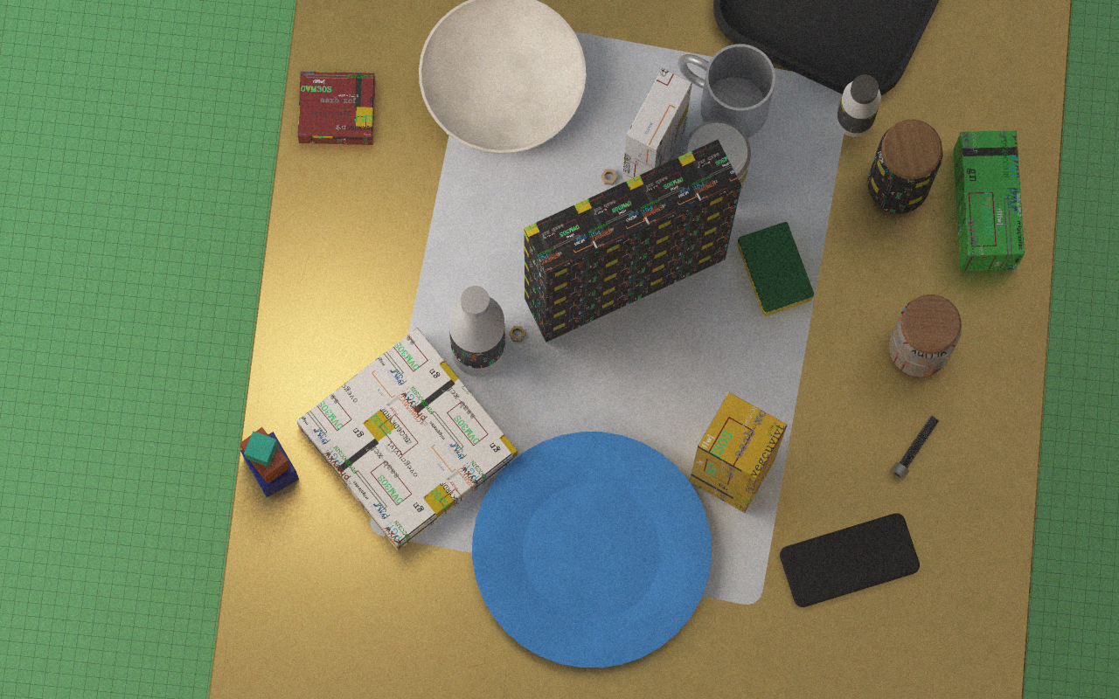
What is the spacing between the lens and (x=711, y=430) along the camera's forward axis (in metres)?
3.516

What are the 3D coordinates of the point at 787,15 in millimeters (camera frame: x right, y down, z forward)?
(259, -381, 3830)

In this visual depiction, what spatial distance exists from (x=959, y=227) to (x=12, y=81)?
1431 mm

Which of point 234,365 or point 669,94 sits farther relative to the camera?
point 234,365

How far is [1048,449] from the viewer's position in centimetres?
443.0

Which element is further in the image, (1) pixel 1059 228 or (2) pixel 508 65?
(1) pixel 1059 228

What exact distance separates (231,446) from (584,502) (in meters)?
0.858

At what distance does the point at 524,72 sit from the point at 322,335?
37.9 centimetres

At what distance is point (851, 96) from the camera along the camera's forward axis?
3707 millimetres

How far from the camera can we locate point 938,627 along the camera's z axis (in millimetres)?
3673

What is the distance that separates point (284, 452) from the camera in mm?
3664

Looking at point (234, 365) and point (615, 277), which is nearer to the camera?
point (615, 277)

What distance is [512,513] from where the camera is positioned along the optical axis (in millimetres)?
3688

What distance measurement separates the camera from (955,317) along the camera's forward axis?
363.1cm

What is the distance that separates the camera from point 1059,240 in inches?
176.97

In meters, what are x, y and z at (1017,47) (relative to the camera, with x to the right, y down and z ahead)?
(0.521, -0.344, 3.827)

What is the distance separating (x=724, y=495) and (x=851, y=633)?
0.204 m
